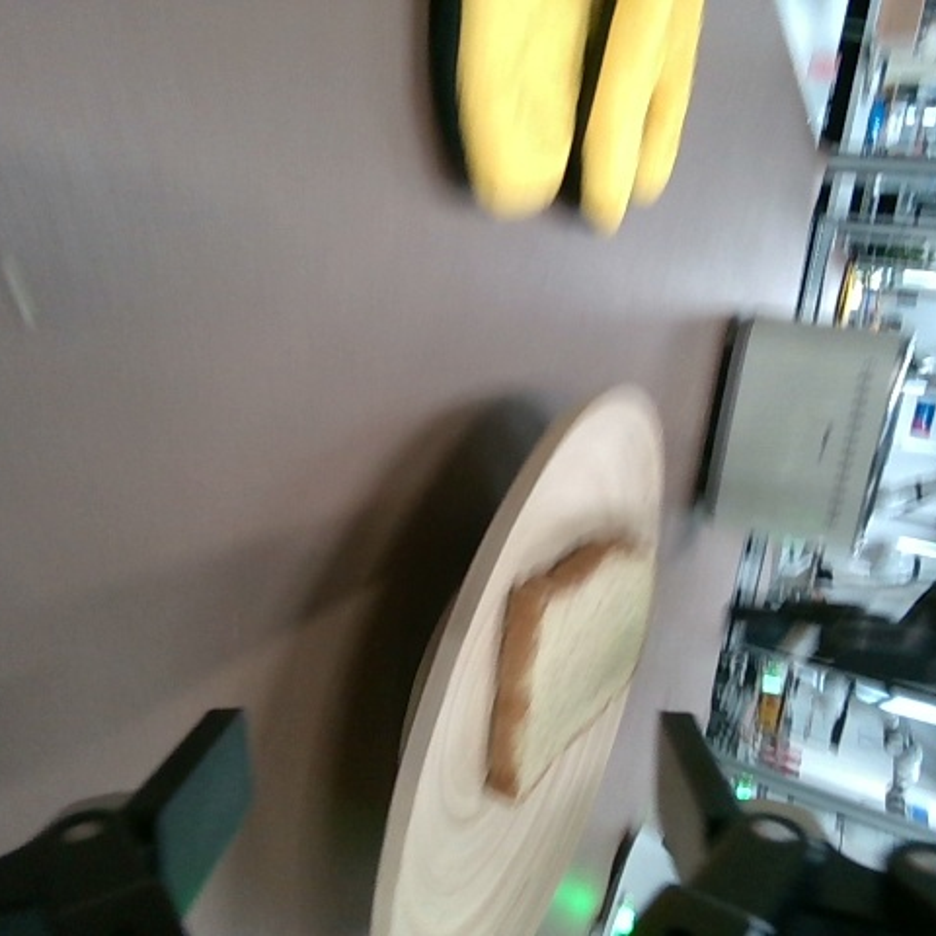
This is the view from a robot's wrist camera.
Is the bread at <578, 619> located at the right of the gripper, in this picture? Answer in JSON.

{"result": true}

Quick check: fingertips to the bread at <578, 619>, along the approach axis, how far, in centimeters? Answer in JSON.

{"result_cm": 21.1}

